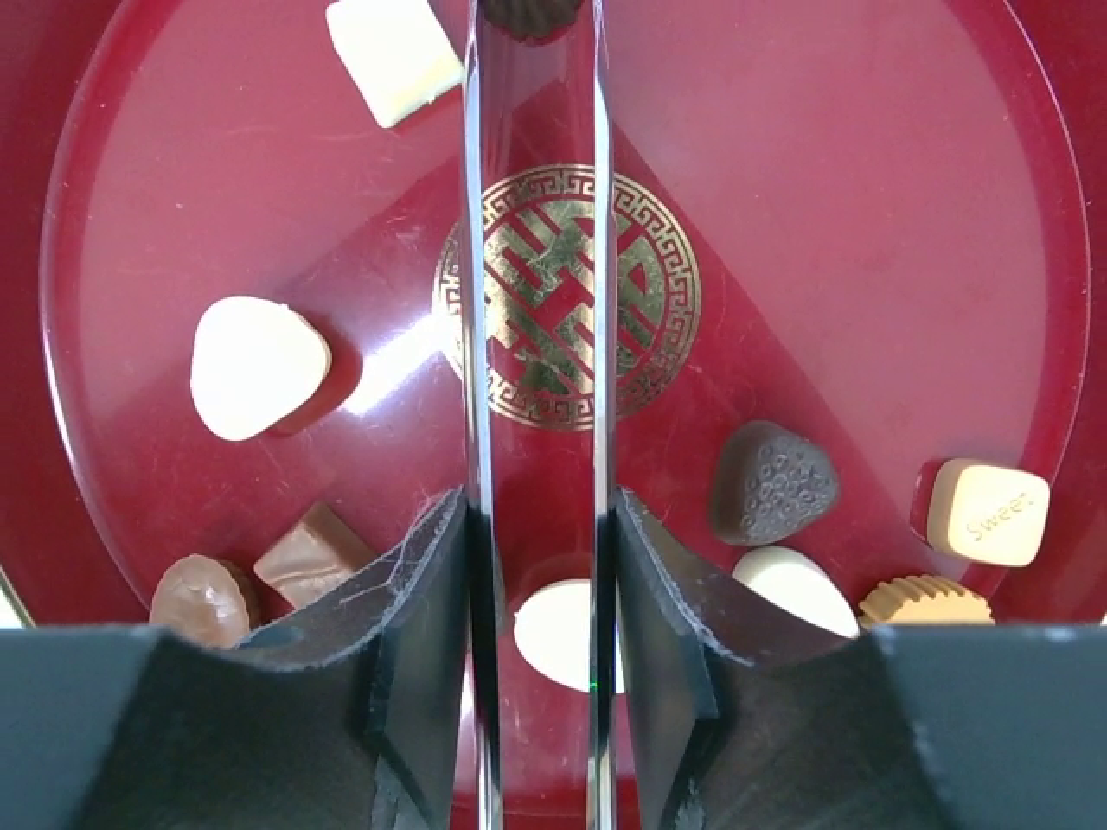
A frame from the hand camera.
Prompt: If the photo were rotated 180 degrees, which side of the chocolate located at [774, 485] would the gold round emblem located at [540, 211] be on, left or right?
Response: Right.

Prompt: After a pan to centre the red dish located at [862, 185] that goes twice as far as needed, on which side of centre does the red dish located at [862, 185] end up, left or right?
Response: Left.

Prompt: To slide the gold round emblem located at [540, 211] horizontally in the image until it touches the chocolate located at [774, 485], which way does the gold round emblem located at [540, 211] move, left or right?
Response: Right.

Prompt: In a NumPy image array indexed as img[row, col] with row 0 at the top, is the row index of the chocolate located at [774, 485] larger than that of the gold round emblem located at [540, 211]?
Response: Yes.

